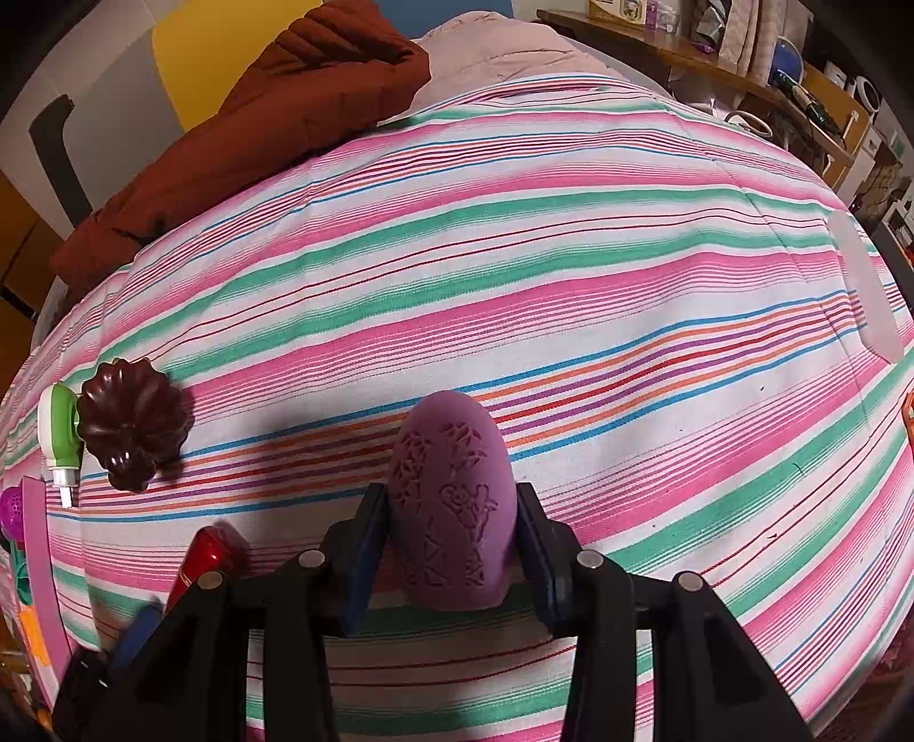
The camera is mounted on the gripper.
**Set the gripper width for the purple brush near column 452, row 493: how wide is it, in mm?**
Best guess: 37 mm.

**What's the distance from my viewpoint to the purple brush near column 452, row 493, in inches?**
Close to 3.7 in.

